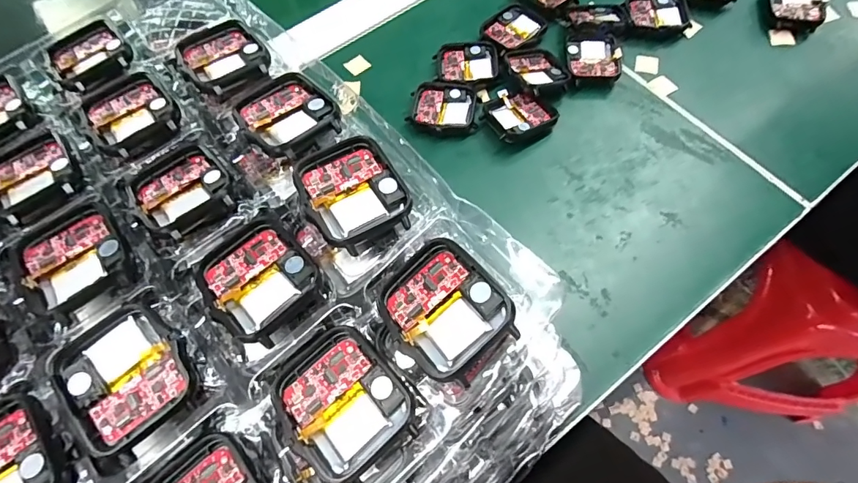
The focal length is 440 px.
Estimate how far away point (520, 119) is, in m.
0.290
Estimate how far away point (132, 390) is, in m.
0.149
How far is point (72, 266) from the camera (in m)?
0.170
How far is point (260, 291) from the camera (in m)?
0.163
